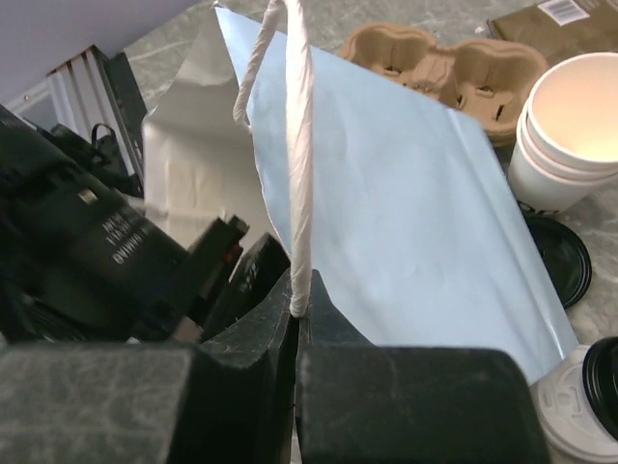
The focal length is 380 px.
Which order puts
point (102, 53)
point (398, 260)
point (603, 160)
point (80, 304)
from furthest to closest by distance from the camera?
point (102, 53) → point (603, 160) → point (398, 260) → point (80, 304)

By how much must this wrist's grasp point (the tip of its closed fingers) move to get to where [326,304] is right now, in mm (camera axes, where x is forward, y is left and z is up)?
(-44, -8, -2)

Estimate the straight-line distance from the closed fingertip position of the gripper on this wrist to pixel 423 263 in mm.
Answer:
91

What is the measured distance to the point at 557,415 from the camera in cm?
30.8

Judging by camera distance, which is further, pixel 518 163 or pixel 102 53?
pixel 102 53

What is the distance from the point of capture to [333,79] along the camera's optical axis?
0.226 meters

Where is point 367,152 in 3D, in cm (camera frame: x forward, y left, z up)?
(22.0, -2.9, 4.5)

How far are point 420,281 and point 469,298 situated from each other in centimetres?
4.0

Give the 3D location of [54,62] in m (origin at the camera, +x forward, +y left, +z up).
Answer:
(0.622, 0.434, 0.278)

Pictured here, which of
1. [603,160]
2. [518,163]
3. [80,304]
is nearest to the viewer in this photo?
[80,304]

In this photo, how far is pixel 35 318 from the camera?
0.128 metres

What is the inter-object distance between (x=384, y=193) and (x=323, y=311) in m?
0.130

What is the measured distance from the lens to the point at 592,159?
0.249 m

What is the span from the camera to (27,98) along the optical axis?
24.72 inches

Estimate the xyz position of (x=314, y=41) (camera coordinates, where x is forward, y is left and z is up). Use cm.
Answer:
(52.3, 0.3, 26.1)

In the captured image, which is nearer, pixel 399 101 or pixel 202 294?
pixel 202 294

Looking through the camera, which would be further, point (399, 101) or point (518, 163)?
point (518, 163)

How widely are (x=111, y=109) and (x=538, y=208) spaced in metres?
0.590

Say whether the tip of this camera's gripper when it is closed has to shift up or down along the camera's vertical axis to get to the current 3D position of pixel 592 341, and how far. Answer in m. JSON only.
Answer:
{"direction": "down", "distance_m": 0.082}

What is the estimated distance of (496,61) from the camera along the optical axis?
387 mm

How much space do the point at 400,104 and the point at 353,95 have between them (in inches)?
1.70

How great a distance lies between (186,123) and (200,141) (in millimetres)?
16

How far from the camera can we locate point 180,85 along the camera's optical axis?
0.214 metres

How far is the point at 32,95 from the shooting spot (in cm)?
62.7

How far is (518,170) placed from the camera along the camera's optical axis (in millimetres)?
323

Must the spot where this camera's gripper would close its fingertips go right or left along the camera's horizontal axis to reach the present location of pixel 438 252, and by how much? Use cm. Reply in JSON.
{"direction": "right", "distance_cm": 7.7}

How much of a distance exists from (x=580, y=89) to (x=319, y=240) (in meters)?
0.237
